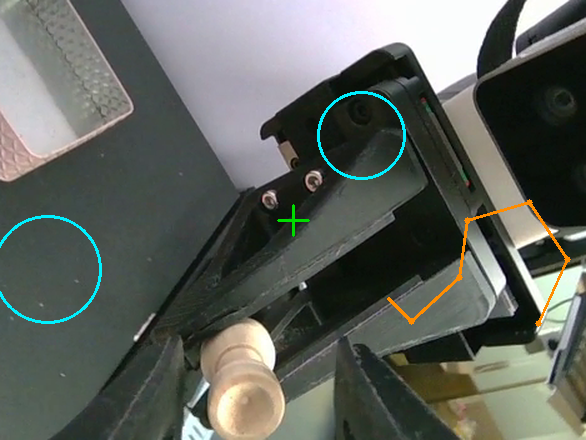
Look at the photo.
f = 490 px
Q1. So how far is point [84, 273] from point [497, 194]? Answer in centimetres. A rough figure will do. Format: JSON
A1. {"estimate_cm": 40}

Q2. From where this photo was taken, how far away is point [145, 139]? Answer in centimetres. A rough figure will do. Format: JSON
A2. {"estimate_cm": 62}

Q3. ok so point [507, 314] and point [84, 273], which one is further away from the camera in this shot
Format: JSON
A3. {"estimate": "point [84, 273]"}

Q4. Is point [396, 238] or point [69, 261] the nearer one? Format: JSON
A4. {"estimate": "point [396, 238]"}

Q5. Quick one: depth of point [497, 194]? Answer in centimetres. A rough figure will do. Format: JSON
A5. {"estimate_cm": 16}

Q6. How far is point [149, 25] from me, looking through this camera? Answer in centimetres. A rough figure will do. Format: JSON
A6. {"estimate_cm": 74}

